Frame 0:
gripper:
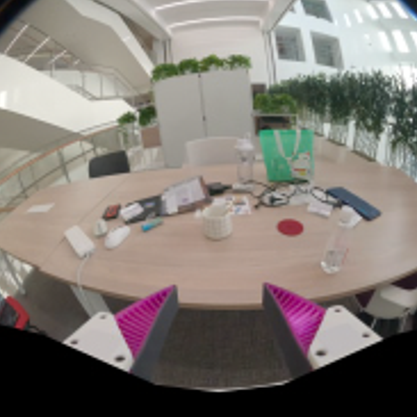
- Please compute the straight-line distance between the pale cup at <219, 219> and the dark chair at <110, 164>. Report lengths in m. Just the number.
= 1.55
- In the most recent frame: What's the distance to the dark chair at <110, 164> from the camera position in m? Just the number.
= 1.70
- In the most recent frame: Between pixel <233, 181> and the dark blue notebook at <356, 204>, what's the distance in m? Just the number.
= 0.61
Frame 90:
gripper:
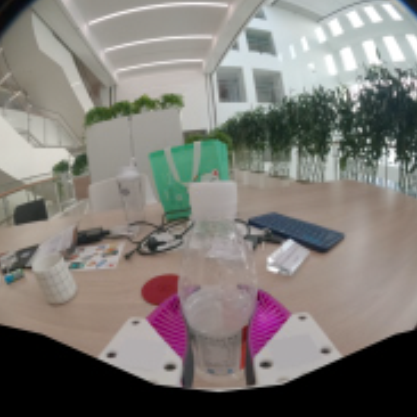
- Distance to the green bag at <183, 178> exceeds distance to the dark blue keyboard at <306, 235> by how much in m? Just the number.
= 0.22
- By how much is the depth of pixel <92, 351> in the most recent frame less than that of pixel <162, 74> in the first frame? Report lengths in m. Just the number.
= 2.40
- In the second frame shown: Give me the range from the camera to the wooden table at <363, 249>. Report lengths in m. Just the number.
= 0.35
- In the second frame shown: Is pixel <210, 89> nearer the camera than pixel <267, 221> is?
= no
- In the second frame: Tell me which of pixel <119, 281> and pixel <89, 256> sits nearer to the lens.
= pixel <119, 281>
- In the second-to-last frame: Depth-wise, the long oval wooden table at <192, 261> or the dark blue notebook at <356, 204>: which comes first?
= long oval wooden table
